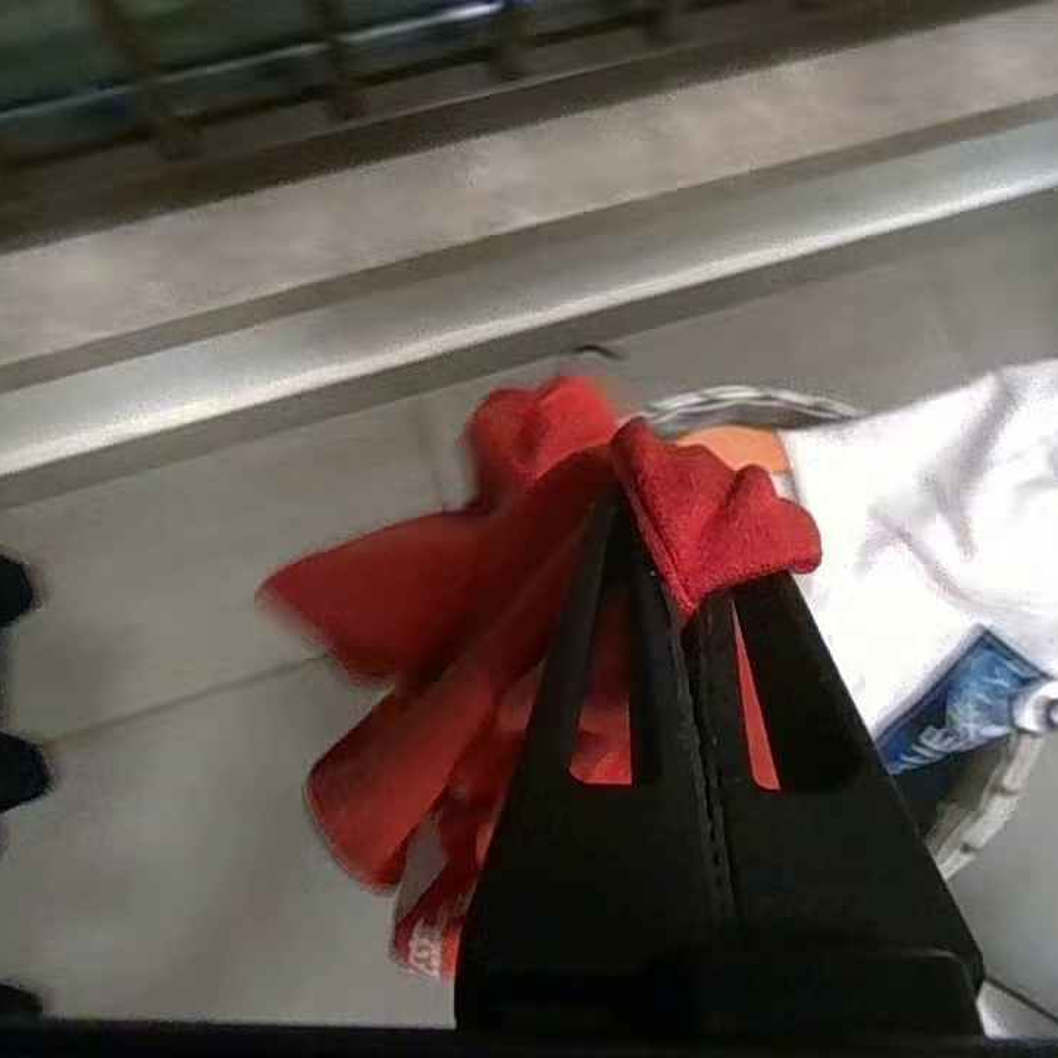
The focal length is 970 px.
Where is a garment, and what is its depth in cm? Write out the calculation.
Location: (998, 575)
Endpoints: (939, 397), (1035, 730)
Size in pixels = √((1035 - 939)² + (730 - 397)²) = 347 px
True size ≈ 22.2 cm
Distance = focal length × true size / size in pixels = 970 × 22.2 / 347 = 62.1 cm
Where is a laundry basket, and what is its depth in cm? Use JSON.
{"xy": [966, 813], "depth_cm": 62.8}
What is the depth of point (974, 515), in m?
0.610
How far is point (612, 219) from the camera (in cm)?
80.6
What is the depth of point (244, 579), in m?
0.936
